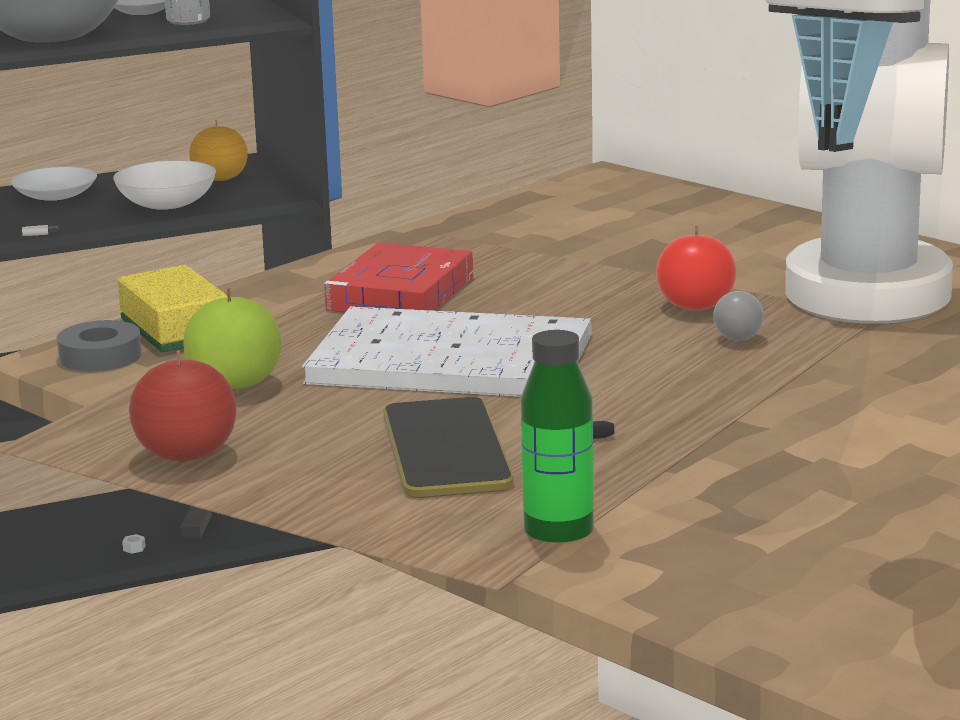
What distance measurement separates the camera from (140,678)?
8.530 ft

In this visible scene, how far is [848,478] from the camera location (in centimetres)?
153.9

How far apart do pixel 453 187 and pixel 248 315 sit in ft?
8.968

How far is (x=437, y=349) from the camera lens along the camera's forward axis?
5.739 ft

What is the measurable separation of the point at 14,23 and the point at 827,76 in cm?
144.1

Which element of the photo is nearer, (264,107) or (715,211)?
(715,211)

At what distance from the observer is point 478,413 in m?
1.642

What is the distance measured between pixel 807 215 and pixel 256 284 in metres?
0.525

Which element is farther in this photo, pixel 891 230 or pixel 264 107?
pixel 264 107

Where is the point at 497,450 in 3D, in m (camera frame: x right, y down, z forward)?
(0.012, 0.064, 1.578)

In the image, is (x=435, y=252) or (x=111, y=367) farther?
(x=435, y=252)

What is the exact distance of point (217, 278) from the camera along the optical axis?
154.76 inches

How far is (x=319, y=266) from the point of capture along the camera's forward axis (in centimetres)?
199.6

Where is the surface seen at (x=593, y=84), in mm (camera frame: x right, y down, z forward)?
(115, -278, 2264)

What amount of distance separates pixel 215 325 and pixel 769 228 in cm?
60.5

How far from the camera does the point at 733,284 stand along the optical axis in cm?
184.7

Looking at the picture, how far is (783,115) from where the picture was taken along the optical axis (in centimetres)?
210.3
